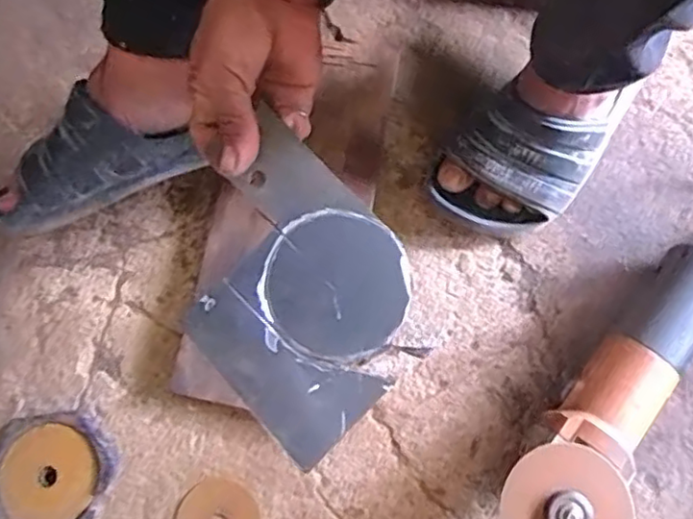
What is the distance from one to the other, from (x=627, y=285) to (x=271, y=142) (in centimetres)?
34.1

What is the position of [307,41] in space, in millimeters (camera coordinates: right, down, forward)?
(-23, -129, 367)

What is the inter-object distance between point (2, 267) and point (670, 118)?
625 mm

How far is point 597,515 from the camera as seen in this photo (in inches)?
16.68

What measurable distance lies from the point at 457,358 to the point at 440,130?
0.213 metres

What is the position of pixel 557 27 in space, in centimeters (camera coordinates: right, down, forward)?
(14.9, -16.3, 42.6)

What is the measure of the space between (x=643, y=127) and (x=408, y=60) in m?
0.230

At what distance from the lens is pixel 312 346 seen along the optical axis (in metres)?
0.365

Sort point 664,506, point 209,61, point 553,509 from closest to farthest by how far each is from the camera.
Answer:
point 209,61 → point 553,509 → point 664,506

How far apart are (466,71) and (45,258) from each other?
1.397ft

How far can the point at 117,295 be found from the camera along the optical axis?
0.570 metres

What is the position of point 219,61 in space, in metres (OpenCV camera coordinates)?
(-0.071, -0.111, 0.350)

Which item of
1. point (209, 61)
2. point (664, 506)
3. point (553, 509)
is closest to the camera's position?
point (209, 61)

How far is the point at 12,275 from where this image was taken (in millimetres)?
578

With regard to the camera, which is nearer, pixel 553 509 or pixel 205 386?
pixel 553 509

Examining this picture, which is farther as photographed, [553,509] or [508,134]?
[508,134]

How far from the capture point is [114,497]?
53.1cm

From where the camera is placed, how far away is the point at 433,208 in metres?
0.568

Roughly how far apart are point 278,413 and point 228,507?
0.681ft

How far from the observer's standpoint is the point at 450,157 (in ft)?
1.804

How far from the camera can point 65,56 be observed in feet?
2.080

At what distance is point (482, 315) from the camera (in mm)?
546

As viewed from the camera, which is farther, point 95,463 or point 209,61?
point 95,463
